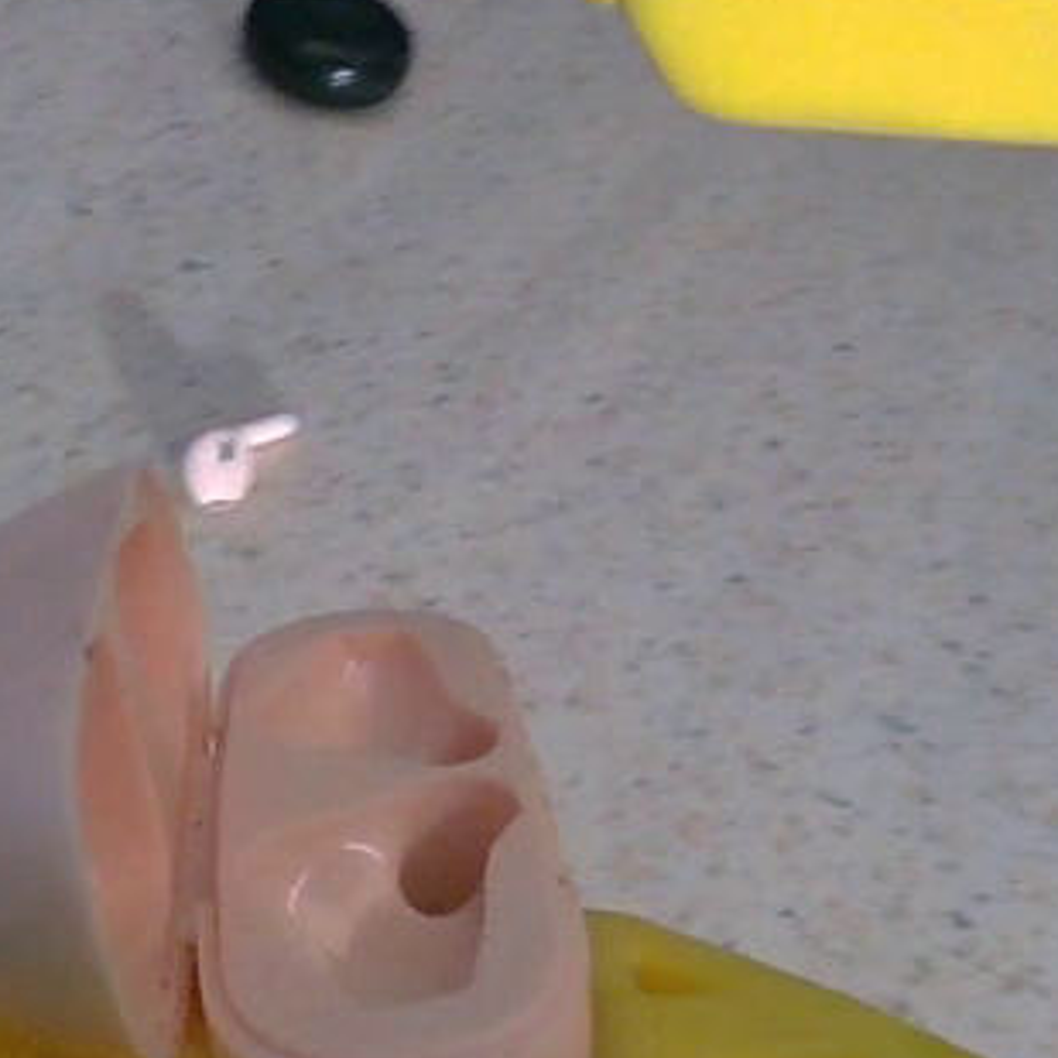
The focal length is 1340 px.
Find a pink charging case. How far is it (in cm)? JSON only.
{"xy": [101, 847], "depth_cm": 6.3}
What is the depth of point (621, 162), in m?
0.39
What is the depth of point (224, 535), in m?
0.26
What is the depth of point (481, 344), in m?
0.32
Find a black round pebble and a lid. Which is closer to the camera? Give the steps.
Black round pebble: at (320, 35), depth ≈ 36.4 cm
Lid: at (25, 744), depth ≈ 6.0 cm
Depths: 6.0 < 36.4
Answer: lid
